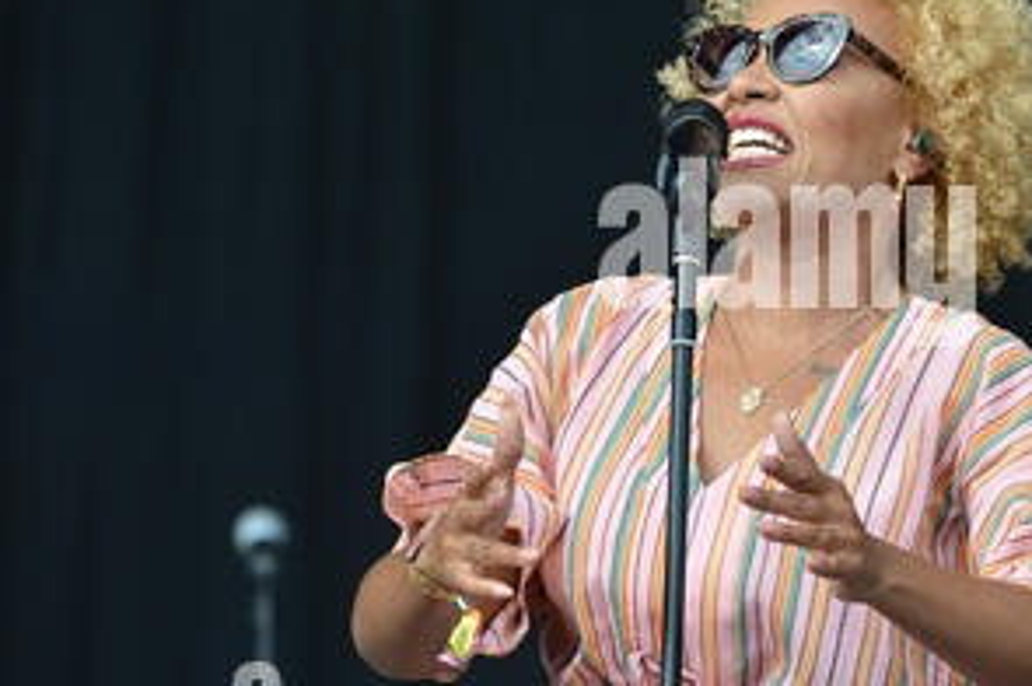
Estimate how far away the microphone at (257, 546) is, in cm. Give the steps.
Edges: (260, 504), (260, 579)
Physical span across the view: about 12.3 cm
Apparent span = 579 - 504 = 75 px
Focal length: about 4420 px
Distance = focal length * physical span / apparent span = 4420 * 12.3 / 75 = 724.9 cm
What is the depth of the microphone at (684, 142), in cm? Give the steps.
Edges: (709, 102), (709, 196)
Physical span across the view: about 8.4 cm
Apparent span = 196 - 102 = 94 px
Distance = focal length * physical span / apparent span = 4420 * 8.4 / 94 = 395.0 cm
